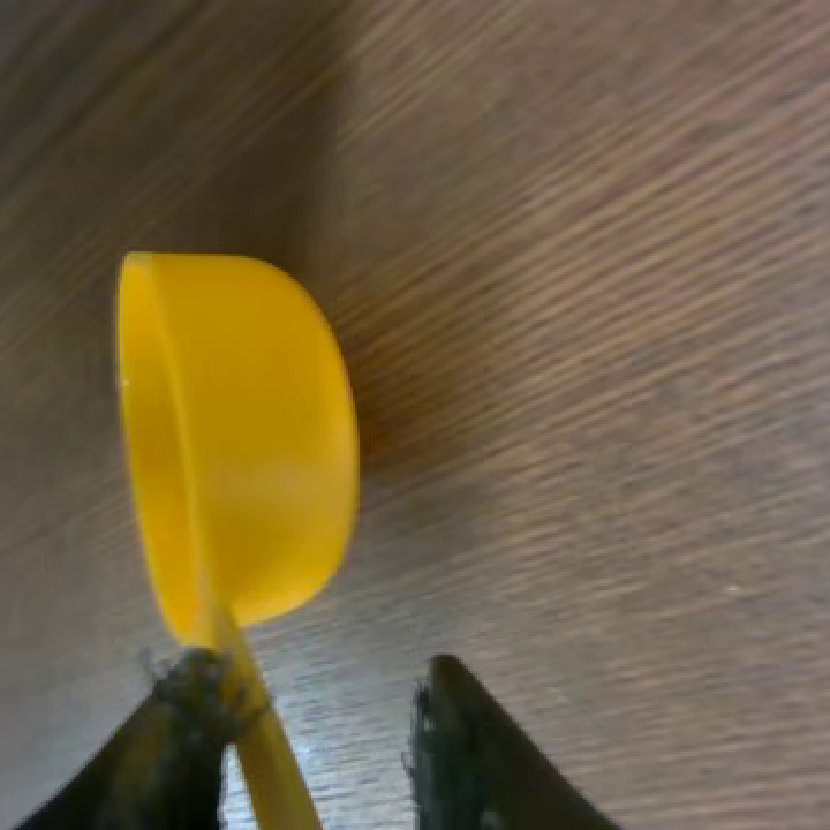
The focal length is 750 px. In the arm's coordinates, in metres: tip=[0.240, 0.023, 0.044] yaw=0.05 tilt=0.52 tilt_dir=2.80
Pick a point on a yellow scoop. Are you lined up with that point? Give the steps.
Yellow scoop: pixel (236, 393)
Where the gripper would land: (468, 538)
Offset right in the picture: about -0.024 m
Offset up in the picture: about 0.032 m
Picture right, in the arm's axes = (cos(yaw), sin(yaw)) = (cos(0.05), sin(0.05)) = (0.999, 0.050)
Picture up, in the arm's axes = (-sin(yaw), cos(yaw)) = (-0.050, 0.999)
Move = offset right * picture right + offset up * picture up = -0.024 * (0.999, 0.050) + 0.032 * (-0.050, 0.999) = (-0.026, 0.031) m
New position = tip + move = (0.240, 0.023) + (-0.026, 0.031) = (0.214, 0.054) m
Length of the move = sqrt((-0.026)^2 + 0.031^2) = 0.040 m
Lined up (within 0.02 m)? 0.040 >= 0.02, so no
